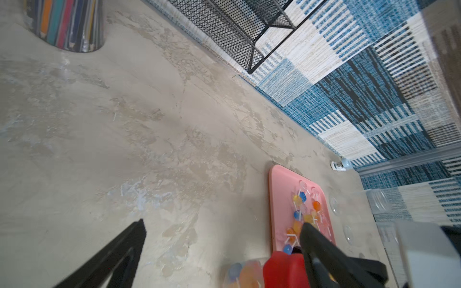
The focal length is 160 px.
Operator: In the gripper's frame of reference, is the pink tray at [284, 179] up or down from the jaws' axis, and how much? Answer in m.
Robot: 0.164 metres down
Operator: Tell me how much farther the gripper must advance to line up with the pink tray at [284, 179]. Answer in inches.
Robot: 9.4 inches
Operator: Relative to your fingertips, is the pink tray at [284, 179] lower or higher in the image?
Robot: higher
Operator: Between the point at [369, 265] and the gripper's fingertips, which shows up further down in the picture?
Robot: the point at [369, 265]
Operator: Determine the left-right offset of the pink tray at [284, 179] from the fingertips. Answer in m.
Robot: 0.145 metres to the right
